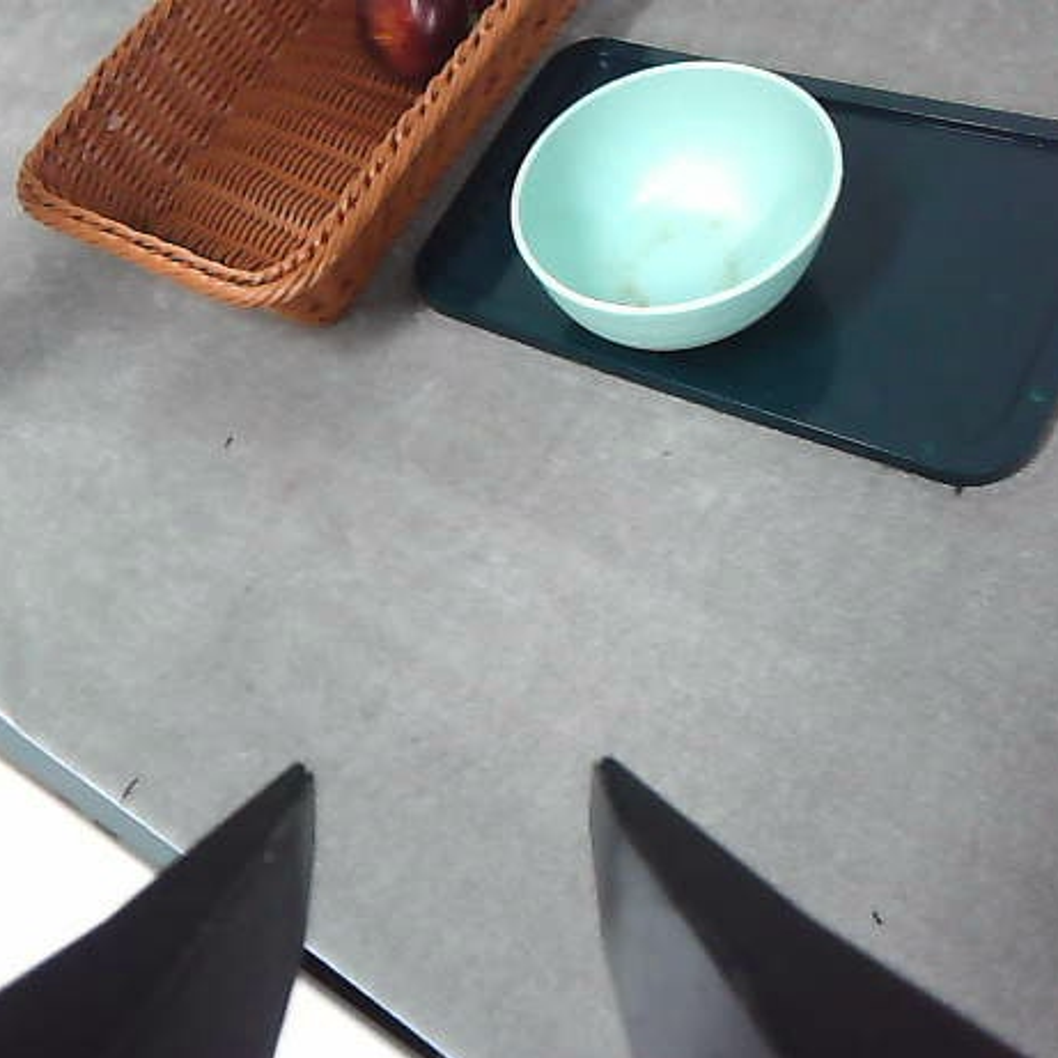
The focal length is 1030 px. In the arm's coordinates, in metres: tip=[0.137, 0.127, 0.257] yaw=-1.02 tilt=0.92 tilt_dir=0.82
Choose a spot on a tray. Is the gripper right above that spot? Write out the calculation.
Tray: pixel (926, 349)
Going straight down, the gripper lands at: (702, 998)
Gap right in the image ≈ 0.108 m
Gap up in the image ≈ 0.221 m
Image right, in the arm's axes = (cos(yaw), sin(yaw)) = (cos(-1.02), sin(-1.02)) = (0.523, -0.852)
Image up, in the arm's axes = (-sin(yaw), cos(yaw)) = (0.852, 0.523)
Move = gap right × image right + gap up × image up = 0.108 × (0.523, -0.852) + 0.221 × (0.852, 0.523) = (0.245, 0.024) m
New position = tip + move = (0.137, 0.127) + (0.245, 0.024) = (0.382, 0.151) m
Length of the move = √(0.245² + 0.024²) = 0.246 m
Lined up (within 0.02 m)? 0.246 ≥ 0.02, so no
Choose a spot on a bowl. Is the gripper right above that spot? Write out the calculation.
Bowl: pixel (675, 196)
Going straight down, the gripper lands at: (702, 998)
Gap right in the image ≈ 0.027 m (measured in the arm's xy plane; from this camera angle, the point appears left of the landing spot)
Gap up in the image ≈ 0.310 m
Image right, in the arm's axes = (cos(yaw), sin(yaw)) = (cos(-1.02), sin(-1.02)) = (0.523, -0.852)
Image up, in the arm's axes = (-sin(yaw), cos(yaw)) = (0.852, 0.523)
Move = gap right × image right + gap up × image up = 0.027 × (0.523, -0.852) + 0.310 × (0.852, 0.523) = (0.278, 0.139) m
New position = tip + move = (0.137, 0.127) + (0.278, 0.139) = (0.415, 0.266) m
Length of the move = √(0.278² + 0.139²) = 0.311 m
Lined up (within 0.02 m)? 0.311 ≥ 0.02, so no
